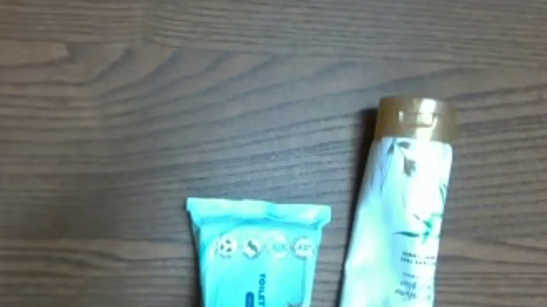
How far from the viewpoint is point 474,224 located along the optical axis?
0.37 m

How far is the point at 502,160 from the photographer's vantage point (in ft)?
1.24

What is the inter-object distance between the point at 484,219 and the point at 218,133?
190 mm

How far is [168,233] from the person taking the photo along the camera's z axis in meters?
0.33

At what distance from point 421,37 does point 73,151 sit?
0.24 m

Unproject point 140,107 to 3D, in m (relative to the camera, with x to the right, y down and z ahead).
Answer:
(-0.084, -0.029, 0.342)

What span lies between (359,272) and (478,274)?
9.0 centimetres

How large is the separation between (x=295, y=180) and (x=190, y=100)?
0.08 meters

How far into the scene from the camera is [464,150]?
37.3 centimetres

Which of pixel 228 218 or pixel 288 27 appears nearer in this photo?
pixel 228 218

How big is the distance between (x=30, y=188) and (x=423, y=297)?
9.55 inches

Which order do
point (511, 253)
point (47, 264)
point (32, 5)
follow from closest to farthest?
1. point (47, 264)
2. point (32, 5)
3. point (511, 253)

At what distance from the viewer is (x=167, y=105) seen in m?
0.34

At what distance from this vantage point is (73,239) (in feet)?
1.06

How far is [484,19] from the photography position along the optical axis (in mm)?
391

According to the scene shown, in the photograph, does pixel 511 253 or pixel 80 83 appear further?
pixel 511 253

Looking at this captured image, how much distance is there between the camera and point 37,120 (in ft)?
1.08

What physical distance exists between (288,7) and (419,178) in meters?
0.14

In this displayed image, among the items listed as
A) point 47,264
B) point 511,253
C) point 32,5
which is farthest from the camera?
point 511,253

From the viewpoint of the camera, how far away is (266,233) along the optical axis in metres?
0.32

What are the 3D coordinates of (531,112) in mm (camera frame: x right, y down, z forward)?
(182, -29, 386)

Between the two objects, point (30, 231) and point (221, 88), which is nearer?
point (30, 231)

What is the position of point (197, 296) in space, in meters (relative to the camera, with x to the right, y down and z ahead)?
(-0.048, 0.089, 0.330)
